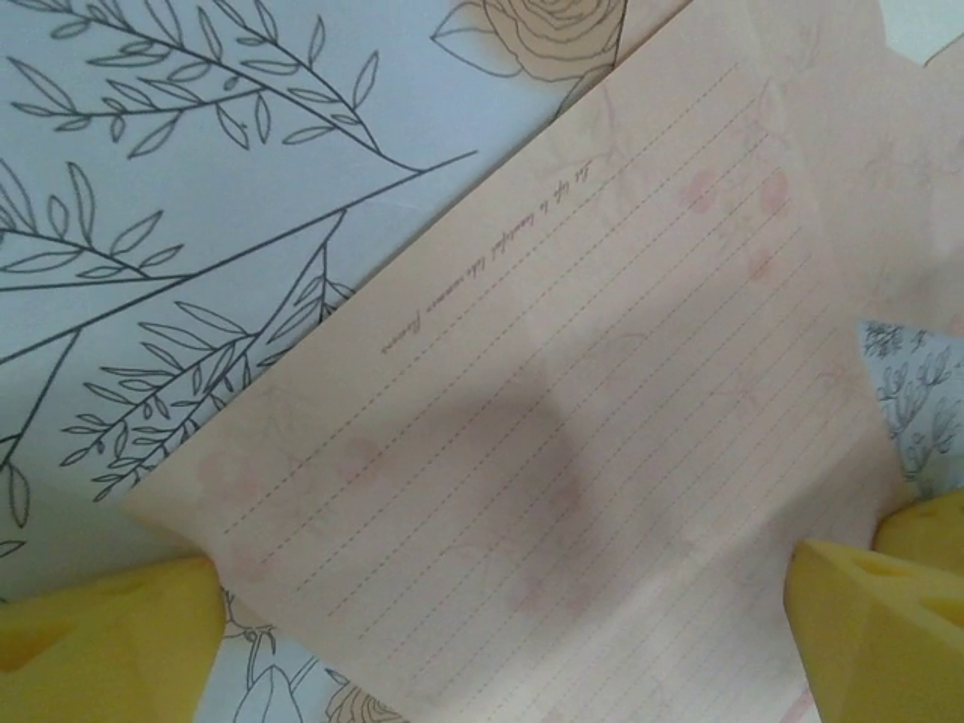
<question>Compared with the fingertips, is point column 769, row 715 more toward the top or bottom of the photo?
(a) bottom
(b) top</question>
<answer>(a) bottom</answer>
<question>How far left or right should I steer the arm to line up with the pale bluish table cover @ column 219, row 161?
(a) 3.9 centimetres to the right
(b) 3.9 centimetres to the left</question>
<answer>(b) 3.9 centimetres to the left</answer>
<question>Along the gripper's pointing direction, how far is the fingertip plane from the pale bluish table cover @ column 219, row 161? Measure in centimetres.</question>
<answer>1.6 centimetres</answer>
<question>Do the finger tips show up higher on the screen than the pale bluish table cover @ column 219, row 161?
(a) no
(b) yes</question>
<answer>(a) no</answer>
